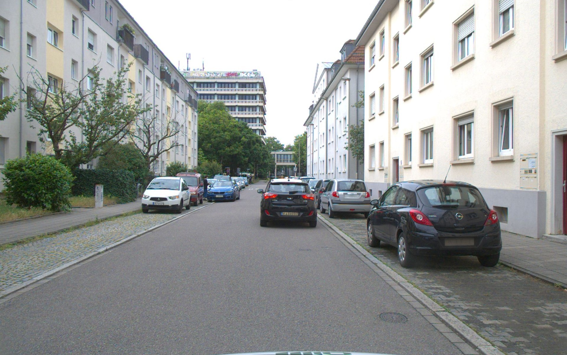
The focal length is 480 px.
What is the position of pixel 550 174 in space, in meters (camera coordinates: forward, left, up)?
(10.90, -5.98, 0.00)

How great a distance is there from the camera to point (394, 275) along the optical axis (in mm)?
7619

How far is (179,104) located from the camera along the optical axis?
220ft

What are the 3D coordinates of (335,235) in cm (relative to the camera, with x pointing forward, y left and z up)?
(1317, -130, -160)

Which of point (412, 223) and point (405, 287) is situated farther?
point (412, 223)

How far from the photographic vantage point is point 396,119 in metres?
25.6

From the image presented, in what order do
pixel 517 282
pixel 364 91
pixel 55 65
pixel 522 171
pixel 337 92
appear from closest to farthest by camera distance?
pixel 517 282 → pixel 522 171 → pixel 55 65 → pixel 364 91 → pixel 337 92

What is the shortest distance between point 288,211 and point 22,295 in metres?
8.38

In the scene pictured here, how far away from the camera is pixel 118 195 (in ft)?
82.1

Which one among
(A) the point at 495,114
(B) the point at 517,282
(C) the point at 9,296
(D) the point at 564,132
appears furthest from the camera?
(A) the point at 495,114

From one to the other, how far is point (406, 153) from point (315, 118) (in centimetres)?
4365

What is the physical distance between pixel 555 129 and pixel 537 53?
1.85m

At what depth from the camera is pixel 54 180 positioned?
17.3 m

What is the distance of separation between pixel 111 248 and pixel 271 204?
4.96 meters

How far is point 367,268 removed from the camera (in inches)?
326

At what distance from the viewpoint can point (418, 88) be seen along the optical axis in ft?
68.8

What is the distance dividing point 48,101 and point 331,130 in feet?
95.7

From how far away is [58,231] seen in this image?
13228mm

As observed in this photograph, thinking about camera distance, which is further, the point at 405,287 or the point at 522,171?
the point at 522,171

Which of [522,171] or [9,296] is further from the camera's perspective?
[522,171]

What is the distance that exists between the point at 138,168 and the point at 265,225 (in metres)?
23.1

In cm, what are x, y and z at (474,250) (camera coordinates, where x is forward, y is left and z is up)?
(768, -299, -116)

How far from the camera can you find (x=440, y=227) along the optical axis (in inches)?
313
